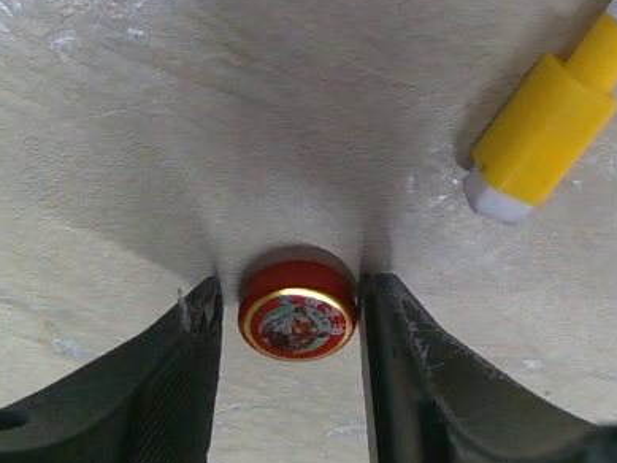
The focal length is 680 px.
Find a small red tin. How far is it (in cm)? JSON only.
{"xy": [294, 314], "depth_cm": 14.3}
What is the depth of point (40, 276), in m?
0.145
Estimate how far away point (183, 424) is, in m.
0.101
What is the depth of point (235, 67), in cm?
11.8
